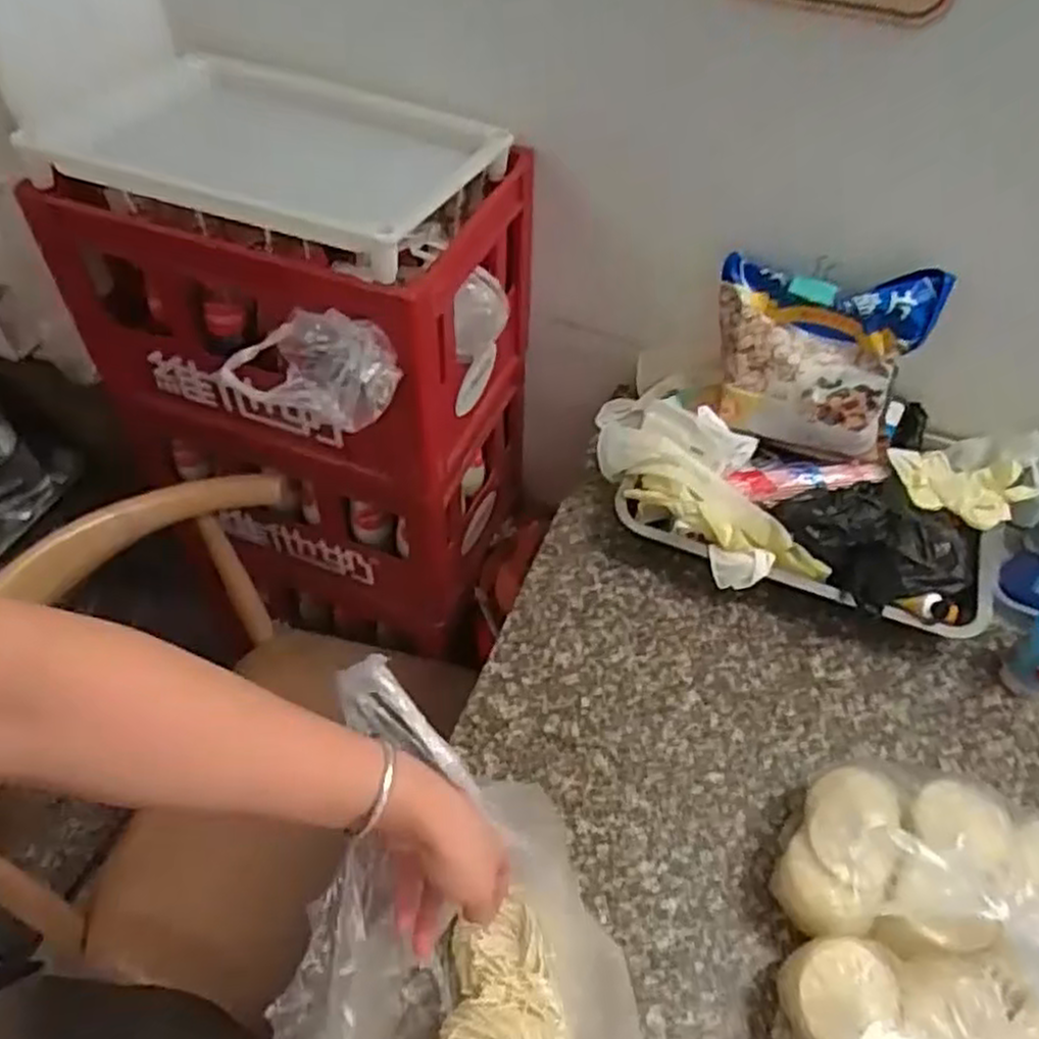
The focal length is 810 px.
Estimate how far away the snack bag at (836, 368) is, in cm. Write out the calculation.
Edge pixels: (718, 290), (952, 290)
Actual size ≈ 22.9 cm
Size in pixels = 952 - 718 = 234 px
Distance from the camera = focal length × actual size / size in pixels = 810 × 22.9 / 234 = 79.3 cm
